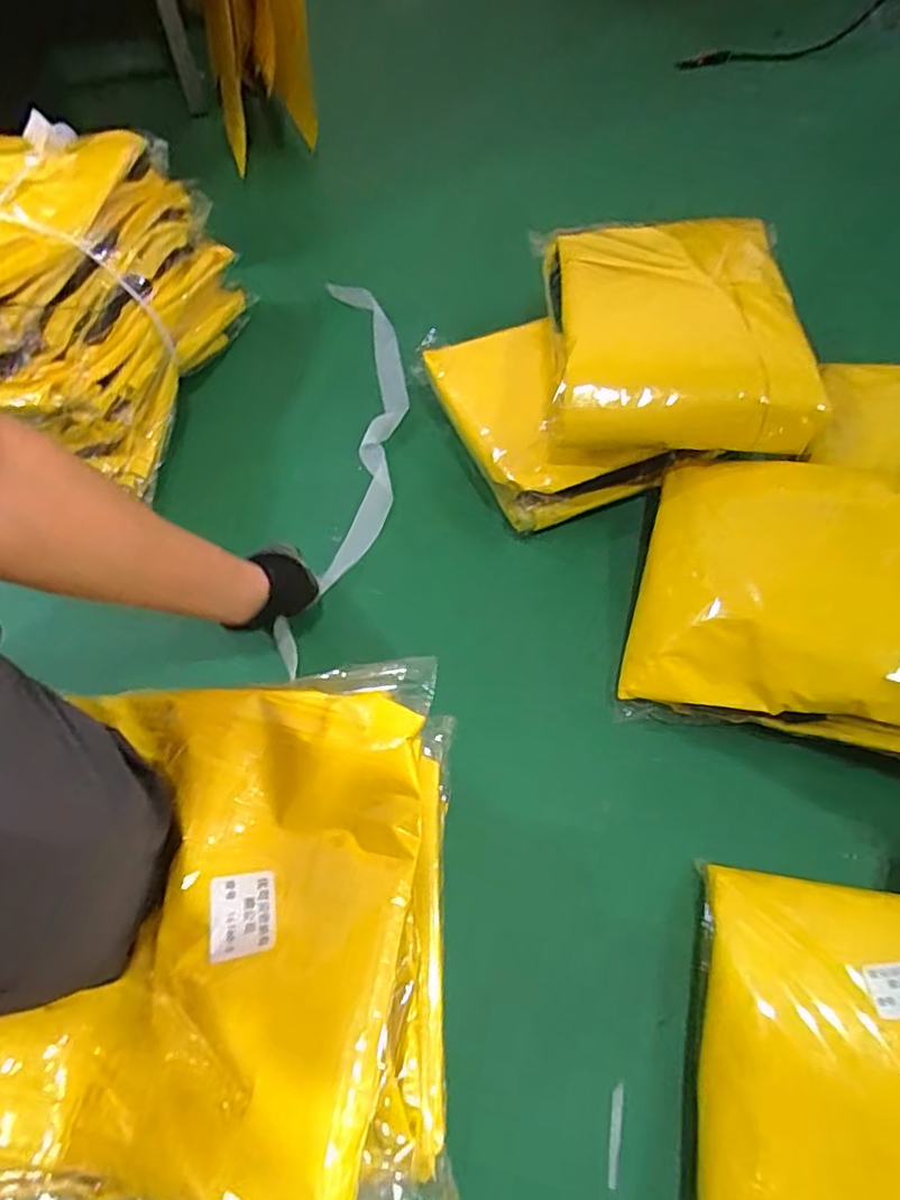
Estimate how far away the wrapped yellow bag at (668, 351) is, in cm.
65.3
